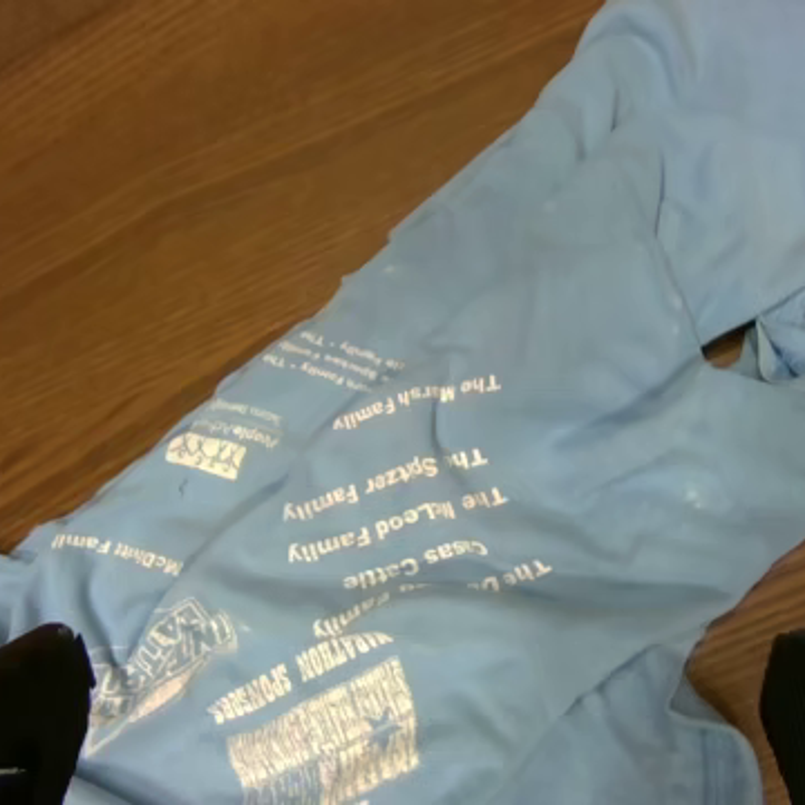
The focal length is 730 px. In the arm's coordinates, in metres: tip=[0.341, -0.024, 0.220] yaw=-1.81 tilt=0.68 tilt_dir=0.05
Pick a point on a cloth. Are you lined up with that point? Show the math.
Cloth: pixel (414, 562)
Going straight down, the gripper lands at: (546, 593)
Error right in the image ≈ -0.059 m
Error up in the image ≈ 0.013 m
Image right, in the arm's axes = (cos(yaw), sin(yaw)) = (cos(-1.81), sin(-1.81)) = (-0.237, -0.972)
Image up, in the arm's axes = (-sin(yaw), cos(yaw)) = (0.972, -0.237)
Move = error right × image right + error up × image up = -0.059 × (-0.237, -0.972) + 0.013 × (0.972, -0.237) = (0.027, 0.054) m
Target = tip + move = (0.341, -0.024) + (0.027, 0.054) = (0.368, 0.030) m
Length of the move = √(0.027² + 0.054²) = 0.060 m
Lined up (within 0.02 m)? 0.060 ≥ 0.02, so no
